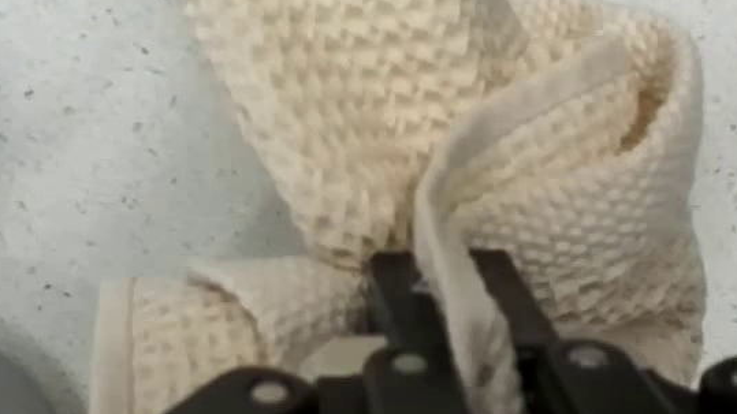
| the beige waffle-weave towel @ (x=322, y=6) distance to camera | 16.6 cm |
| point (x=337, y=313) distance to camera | 15.7 cm |
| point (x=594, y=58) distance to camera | 17.3 cm |
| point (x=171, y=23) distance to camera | 29.6 cm |
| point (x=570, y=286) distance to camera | 16.6 cm |
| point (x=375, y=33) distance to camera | 16.6 cm |
